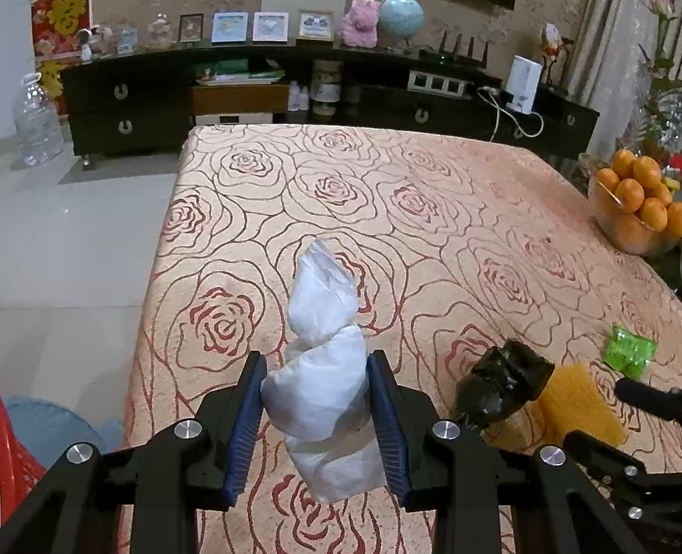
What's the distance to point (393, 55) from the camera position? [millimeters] 1146
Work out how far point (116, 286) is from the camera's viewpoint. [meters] 0.778
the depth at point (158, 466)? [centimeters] 6.0
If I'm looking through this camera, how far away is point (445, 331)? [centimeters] 27.5
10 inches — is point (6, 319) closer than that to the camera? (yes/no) No.
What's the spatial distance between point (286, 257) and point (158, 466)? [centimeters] 25.7
